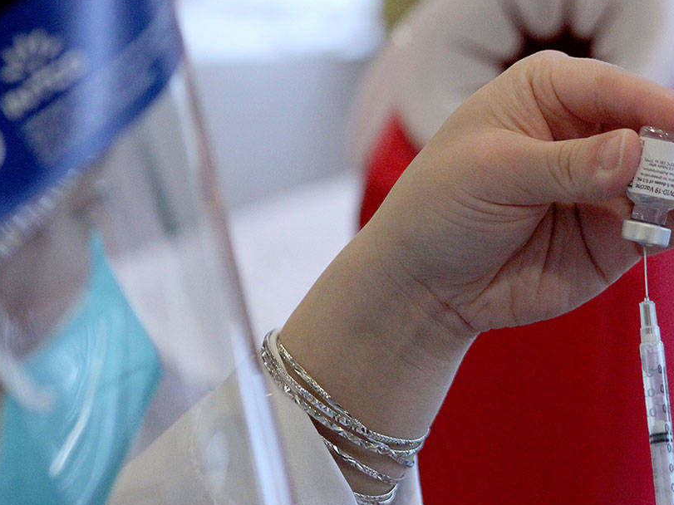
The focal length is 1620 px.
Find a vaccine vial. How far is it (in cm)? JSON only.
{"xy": [657, 185], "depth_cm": 48.1}
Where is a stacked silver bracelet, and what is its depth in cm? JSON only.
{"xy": [338, 422], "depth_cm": 54.3}
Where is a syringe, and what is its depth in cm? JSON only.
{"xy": [660, 429], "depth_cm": 53.7}
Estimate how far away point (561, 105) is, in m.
0.512
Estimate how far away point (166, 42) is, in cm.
40.3
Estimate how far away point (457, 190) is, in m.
0.513
